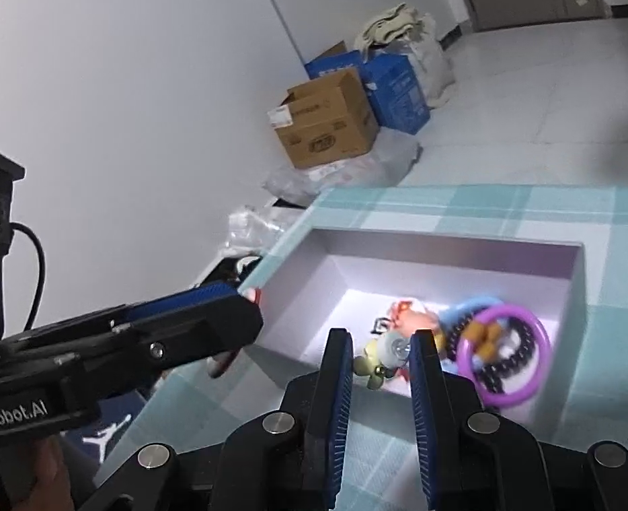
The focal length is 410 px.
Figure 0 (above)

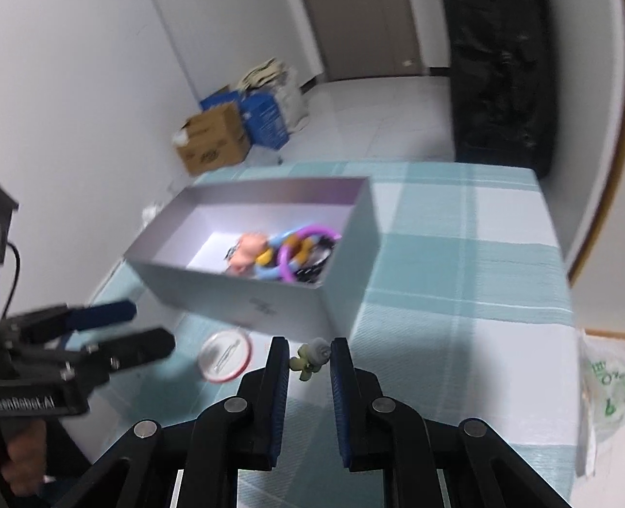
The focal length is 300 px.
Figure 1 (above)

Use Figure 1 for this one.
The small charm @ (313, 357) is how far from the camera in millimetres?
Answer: The camera is 116 mm from the small charm @ (313, 357).
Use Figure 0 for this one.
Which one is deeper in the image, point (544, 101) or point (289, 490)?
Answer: The farther one is point (544, 101).
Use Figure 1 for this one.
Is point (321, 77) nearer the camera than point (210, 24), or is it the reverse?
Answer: Point (210, 24) is nearer.
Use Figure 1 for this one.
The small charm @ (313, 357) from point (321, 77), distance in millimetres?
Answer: That's roughly 2681 mm.
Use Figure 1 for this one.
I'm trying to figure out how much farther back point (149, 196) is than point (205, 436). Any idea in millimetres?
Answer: Depth difference is 1032 mm.
